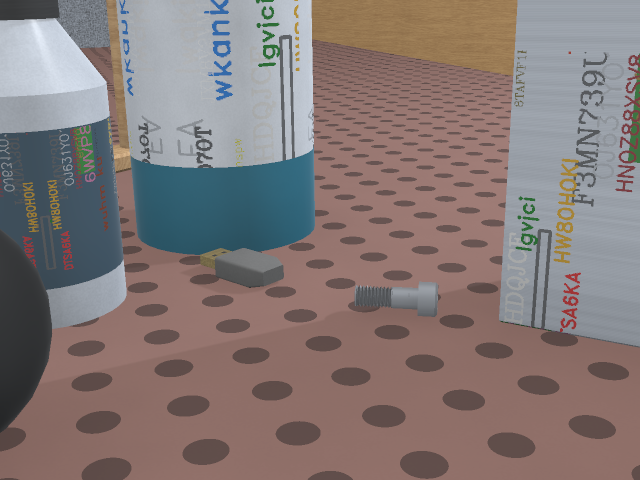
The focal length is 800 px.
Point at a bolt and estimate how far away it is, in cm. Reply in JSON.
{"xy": [400, 297], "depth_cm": 28.5}
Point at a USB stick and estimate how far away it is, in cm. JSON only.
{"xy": [244, 266], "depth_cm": 31.6}
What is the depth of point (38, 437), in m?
0.214
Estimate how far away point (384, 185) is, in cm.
47.4
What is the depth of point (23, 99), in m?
0.257
